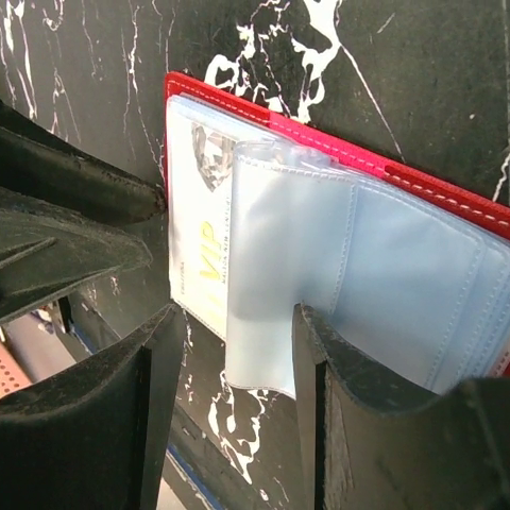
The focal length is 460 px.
Q: How far to the left or right of where the gripper is pointing is the card holder at (346, 249)?
(a) right: 3.2 centimeters (b) left: 3.2 centimeters
A: (a)
